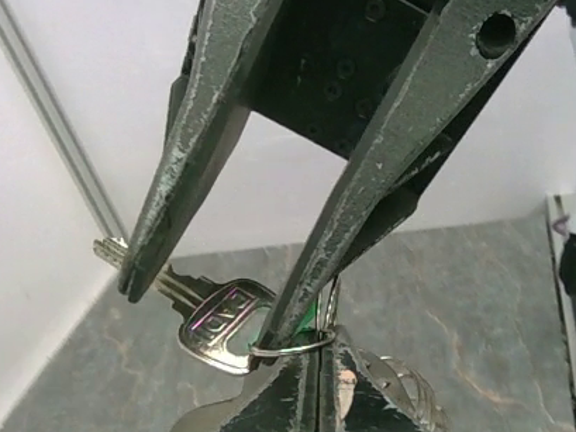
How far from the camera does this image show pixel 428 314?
0.736m

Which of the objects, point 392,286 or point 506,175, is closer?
point 392,286

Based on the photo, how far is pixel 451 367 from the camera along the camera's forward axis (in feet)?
2.128

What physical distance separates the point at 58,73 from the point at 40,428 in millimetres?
528

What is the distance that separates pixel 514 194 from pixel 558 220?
8.7cm

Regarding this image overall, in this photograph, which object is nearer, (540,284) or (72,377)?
(540,284)

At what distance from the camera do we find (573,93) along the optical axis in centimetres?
78.5

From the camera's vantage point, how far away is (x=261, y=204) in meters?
1.003

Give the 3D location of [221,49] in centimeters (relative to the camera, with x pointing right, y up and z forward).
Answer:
(-1.3, 3.3, 12.4)

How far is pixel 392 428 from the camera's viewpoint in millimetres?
83

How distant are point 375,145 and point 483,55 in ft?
0.096

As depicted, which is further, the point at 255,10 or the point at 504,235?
the point at 504,235

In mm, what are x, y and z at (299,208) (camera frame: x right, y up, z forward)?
(20, 10, 988)

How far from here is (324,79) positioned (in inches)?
6.64

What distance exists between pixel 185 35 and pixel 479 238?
1.653 ft

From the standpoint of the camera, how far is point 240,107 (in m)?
0.141

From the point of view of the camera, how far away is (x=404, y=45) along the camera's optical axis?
0.514 ft
